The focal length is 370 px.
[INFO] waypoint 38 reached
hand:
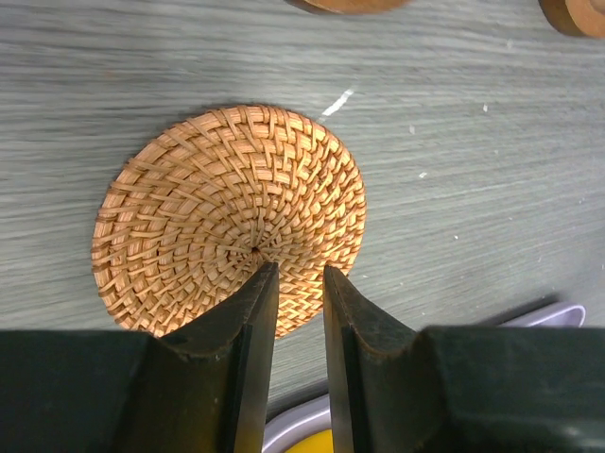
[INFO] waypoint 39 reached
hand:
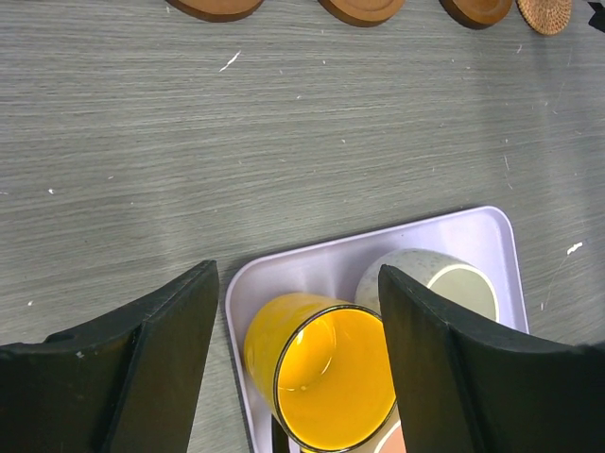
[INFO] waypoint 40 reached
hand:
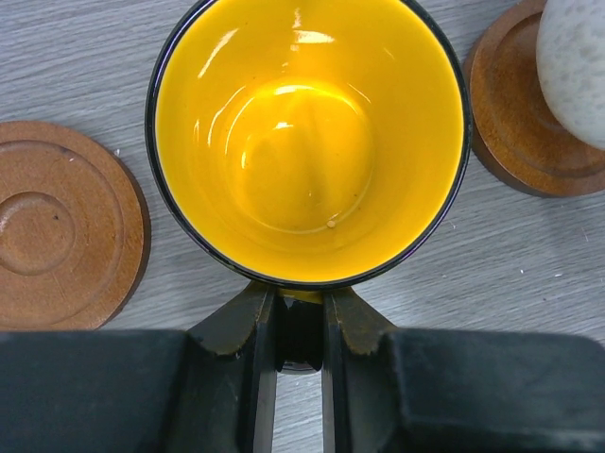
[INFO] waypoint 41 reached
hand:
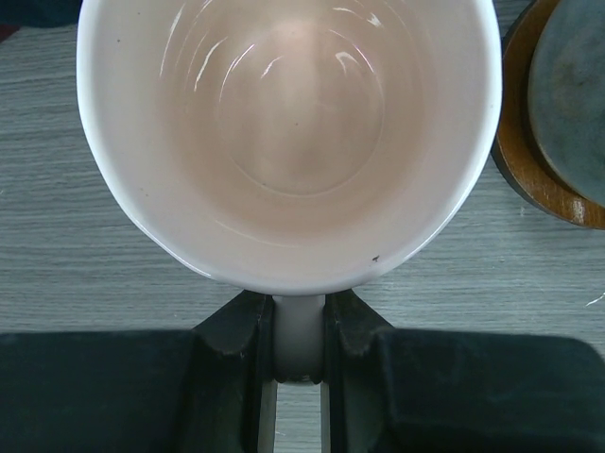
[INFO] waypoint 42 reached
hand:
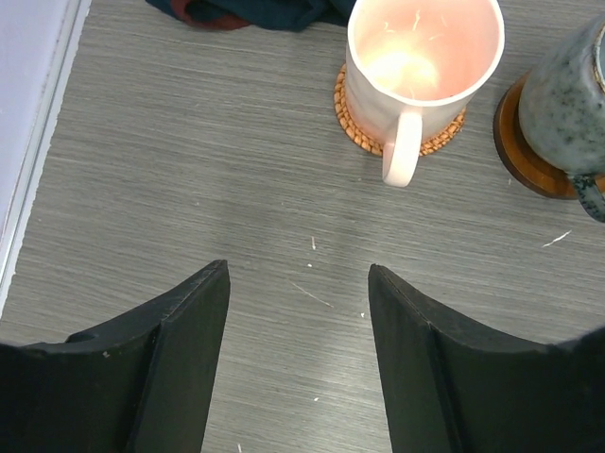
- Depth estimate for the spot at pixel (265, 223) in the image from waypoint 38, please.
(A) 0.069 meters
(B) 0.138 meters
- B
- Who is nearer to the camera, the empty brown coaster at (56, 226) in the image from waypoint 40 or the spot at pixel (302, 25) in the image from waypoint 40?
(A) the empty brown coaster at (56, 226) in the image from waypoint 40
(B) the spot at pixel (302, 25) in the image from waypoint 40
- B
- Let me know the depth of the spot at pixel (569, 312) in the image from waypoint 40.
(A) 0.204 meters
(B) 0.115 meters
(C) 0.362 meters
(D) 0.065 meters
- A
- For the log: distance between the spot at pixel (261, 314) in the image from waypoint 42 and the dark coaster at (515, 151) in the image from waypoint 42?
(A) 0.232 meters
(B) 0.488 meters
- A
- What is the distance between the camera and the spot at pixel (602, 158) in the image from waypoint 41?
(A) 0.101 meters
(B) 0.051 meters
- A
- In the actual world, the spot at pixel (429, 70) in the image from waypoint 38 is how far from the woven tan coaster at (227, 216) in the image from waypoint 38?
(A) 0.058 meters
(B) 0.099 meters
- B
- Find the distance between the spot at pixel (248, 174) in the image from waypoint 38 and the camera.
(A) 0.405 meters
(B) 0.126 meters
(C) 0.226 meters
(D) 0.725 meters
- B
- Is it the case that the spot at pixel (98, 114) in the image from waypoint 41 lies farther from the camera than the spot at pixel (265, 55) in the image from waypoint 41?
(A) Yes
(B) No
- B
